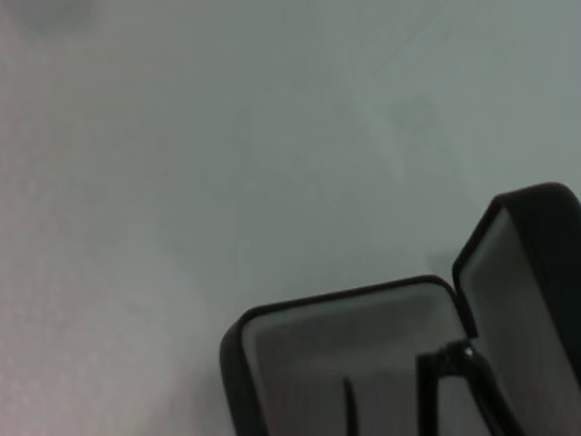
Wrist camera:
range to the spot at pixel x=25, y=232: 242 mm
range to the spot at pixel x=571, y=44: 341 mm
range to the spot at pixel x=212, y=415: 237 mm
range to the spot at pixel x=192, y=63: 278 mm
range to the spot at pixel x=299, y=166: 276 mm
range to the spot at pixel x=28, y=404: 223 mm
